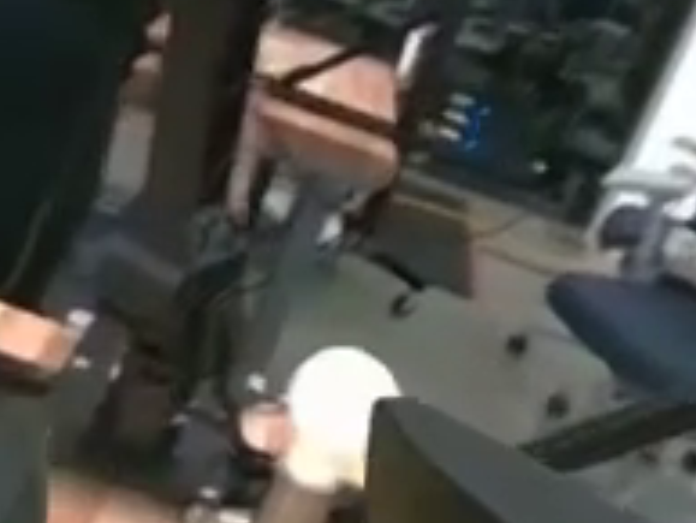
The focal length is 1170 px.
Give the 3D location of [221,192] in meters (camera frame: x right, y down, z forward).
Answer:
(-0.073, -0.039, 0.658)

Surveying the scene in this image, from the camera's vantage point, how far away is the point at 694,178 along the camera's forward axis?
3.35 metres

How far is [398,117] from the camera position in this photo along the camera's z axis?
2.22m

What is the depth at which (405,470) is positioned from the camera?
0.325ft

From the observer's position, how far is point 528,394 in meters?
3.50

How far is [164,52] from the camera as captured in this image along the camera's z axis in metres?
0.61

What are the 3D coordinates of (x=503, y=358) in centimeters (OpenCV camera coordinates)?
(44.7, 29.4, 371.1)

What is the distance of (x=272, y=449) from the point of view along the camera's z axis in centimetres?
71.6

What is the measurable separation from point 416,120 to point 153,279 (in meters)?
1.62

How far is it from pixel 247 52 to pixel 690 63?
4.29 metres

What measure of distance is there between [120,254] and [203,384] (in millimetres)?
97

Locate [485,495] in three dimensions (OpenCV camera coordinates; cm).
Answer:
(0.9, 1.7, 8.8)

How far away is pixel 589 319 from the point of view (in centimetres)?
265.9

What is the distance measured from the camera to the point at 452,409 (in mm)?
3220

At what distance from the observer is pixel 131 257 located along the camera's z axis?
676mm
